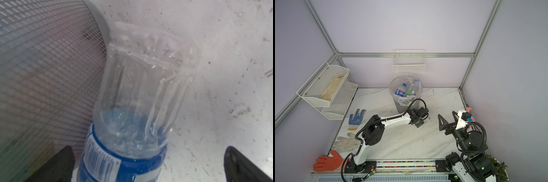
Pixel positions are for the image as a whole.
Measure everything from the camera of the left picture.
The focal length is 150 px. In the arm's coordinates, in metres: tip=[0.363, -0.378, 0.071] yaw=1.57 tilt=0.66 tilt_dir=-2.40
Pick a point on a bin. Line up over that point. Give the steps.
Bin: at (11, 43)
Where the gripper would land: (149, 156)
Offset right in the image ≈ -0.055 m
Offset up in the image ≈ 0.064 m
Image right, in the arm's axes = (cos(yaw), sin(yaw)) = (cos(1.57), sin(1.57)) = (0.001, 1.000)
Image up, in the arm's axes = (-sin(yaw), cos(yaw)) = (-1.000, 0.001)
Move = offset right * image right + offset up * image up = -0.055 * (0.001, 1.000) + 0.064 * (-1.000, 0.001) = (-0.064, -0.055) m
New position = tip + move = (0.363, -0.378) + (-0.064, -0.055) = (0.299, -0.433) m
Length of the move = sqrt((-0.064)^2 + (-0.055)^2) = 0.084 m
Lined up before the move (within 0.02 m)? 0.084 >= 0.02, so no
